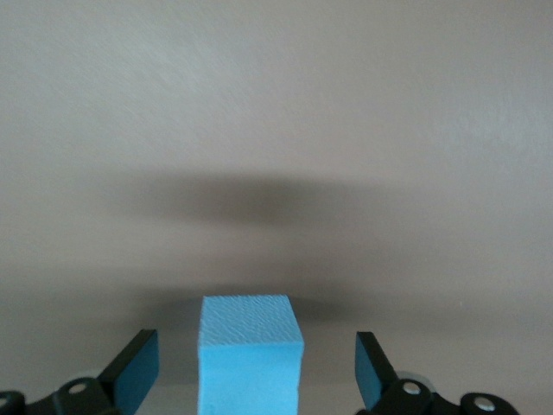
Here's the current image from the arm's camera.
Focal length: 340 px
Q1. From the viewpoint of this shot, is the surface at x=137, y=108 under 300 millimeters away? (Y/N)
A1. Y

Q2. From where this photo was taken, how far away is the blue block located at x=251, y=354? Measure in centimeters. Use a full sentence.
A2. Looking through the camera, the blue block located at x=251, y=354 is about 18.5 centimeters away.

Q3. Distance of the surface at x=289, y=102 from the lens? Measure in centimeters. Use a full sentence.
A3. The distance from the camera to the surface at x=289, y=102 is 21.5 centimeters.

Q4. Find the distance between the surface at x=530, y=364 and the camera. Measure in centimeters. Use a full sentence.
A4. The camera sees the surface at x=530, y=364 at a depth of 29.8 centimeters.

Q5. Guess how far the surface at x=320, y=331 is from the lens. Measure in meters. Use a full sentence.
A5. Seen from the camera, the surface at x=320, y=331 lies at a depth of 0.256 meters.

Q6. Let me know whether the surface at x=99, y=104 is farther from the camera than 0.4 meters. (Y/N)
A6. N

